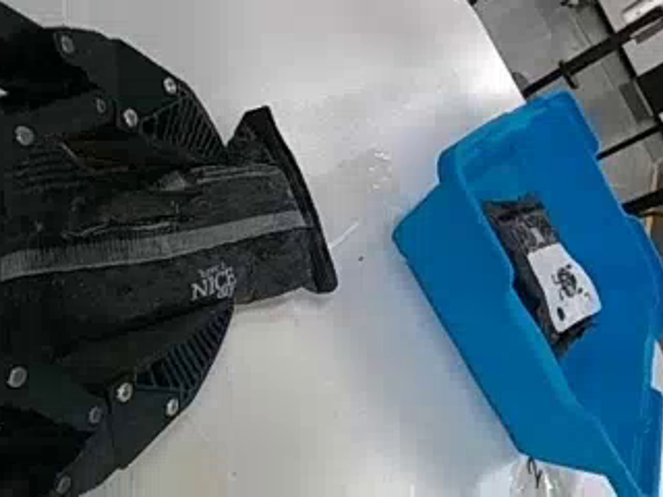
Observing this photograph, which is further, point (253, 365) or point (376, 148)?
point (376, 148)

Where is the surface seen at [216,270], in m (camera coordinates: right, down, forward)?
(-0.046, 0.009, 0.187)

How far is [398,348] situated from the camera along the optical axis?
26.0cm

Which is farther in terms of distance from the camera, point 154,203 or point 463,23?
point 463,23

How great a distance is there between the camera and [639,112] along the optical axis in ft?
11.24

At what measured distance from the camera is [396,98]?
0.36m

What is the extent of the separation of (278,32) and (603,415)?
0.35m

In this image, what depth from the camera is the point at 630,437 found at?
0.914 ft

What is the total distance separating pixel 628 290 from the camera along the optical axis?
441 mm

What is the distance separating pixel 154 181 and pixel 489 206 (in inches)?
10.30

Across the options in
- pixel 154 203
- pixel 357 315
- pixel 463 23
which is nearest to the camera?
pixel 154 203

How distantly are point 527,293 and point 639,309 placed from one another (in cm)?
15.7

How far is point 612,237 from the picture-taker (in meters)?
0.45

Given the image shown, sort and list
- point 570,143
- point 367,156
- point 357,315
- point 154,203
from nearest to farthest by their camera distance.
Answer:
point 154,203
point 357,315
point 367,156
point 570,143

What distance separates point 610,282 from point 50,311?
498mm

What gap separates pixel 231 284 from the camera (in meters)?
0.19

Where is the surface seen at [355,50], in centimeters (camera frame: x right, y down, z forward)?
(1.9, -15.2, 34.4)

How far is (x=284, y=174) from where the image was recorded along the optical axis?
218 mm

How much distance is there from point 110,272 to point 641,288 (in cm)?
48.4

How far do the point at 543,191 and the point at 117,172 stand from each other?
0.43 meters

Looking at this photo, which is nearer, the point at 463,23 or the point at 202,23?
the point at 202,23

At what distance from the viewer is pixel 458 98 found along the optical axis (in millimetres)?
432

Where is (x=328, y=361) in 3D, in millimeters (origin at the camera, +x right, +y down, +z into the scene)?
(-1, 56, 226)
